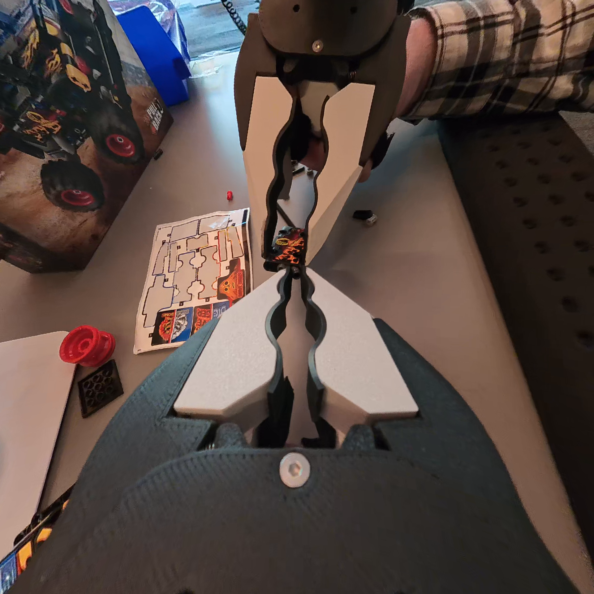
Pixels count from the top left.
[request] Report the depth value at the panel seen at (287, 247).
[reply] around 0.165 meters
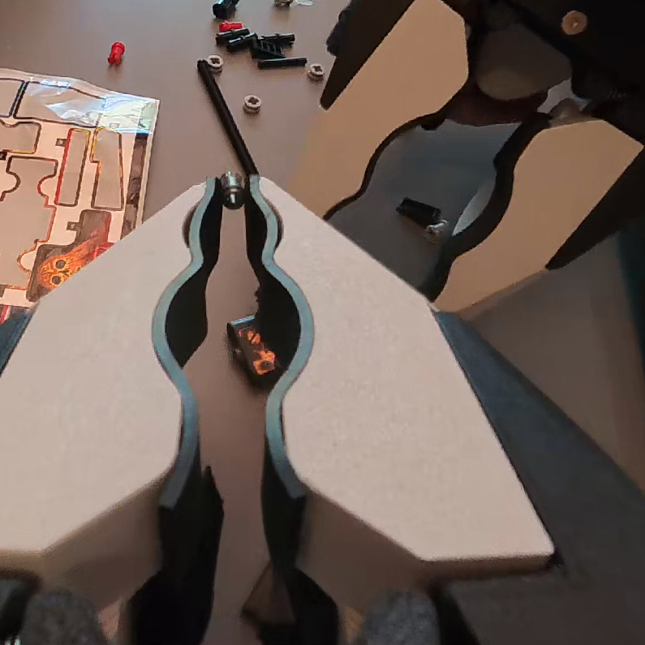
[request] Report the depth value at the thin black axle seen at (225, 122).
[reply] around 0.260 meters
